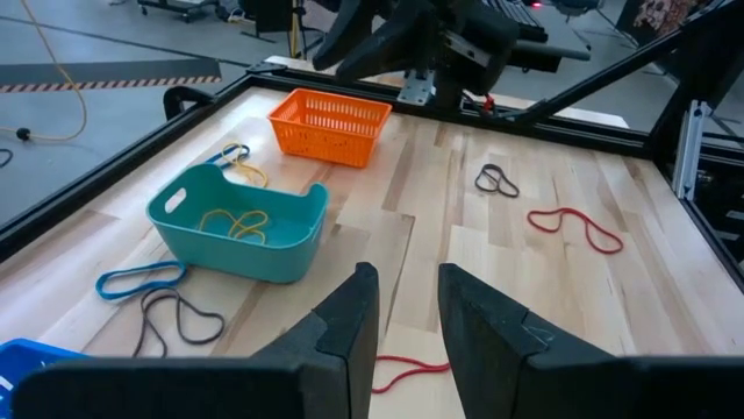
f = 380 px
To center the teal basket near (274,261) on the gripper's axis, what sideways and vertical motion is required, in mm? Shift 97 mm to the left and 94 mm down.
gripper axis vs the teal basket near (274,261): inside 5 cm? no
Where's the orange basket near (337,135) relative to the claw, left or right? Easy: left.
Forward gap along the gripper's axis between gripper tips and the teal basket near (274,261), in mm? 193 mm more.
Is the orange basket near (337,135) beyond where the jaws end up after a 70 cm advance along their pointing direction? no
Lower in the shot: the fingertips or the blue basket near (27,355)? The blue basket near (27,355) is lower in the shot.
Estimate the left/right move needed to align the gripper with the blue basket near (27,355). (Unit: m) From here, 0.225 m to the left.
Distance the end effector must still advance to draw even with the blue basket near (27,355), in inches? Close to 3.5 in.
